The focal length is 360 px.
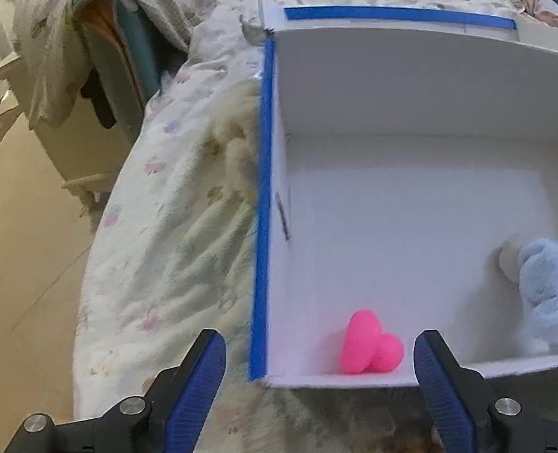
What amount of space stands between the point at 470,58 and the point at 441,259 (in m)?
0.166

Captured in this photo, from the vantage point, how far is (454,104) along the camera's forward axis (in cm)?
27.6

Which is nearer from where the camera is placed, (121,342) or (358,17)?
(121,342)

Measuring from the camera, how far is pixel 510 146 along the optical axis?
303mm

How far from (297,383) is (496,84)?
27.9 centimetres

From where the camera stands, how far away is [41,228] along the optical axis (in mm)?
1074

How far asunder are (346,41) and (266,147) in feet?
0.366

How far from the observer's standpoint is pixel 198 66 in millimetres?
492

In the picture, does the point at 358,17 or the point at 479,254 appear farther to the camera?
the point at 358,17

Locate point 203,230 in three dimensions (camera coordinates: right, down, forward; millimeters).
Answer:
(-70, 3, 329)

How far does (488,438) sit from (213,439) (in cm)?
21.1

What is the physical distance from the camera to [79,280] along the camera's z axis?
923 millimetres

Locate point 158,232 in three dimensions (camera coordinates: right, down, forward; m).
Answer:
(-0.114, 0.005, 0.324)

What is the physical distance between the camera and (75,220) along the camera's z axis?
1.063 metres

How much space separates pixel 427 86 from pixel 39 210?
1346 millimetres

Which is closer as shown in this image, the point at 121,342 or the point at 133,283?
the point at 121,342

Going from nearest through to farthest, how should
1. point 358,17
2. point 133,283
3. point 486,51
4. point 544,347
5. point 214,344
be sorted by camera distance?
1. point 214,344
2. point 544,347
3. point 486,51
4. point 133,283
5. point 358,17

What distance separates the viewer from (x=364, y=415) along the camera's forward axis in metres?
0.216

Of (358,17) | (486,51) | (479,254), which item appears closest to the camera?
(486,51)

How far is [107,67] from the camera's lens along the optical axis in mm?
464

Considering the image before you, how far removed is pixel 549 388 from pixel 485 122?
24.8 centimetres

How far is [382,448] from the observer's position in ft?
0.635

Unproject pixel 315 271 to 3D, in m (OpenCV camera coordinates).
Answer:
(0.029, 0.035, 0.280)
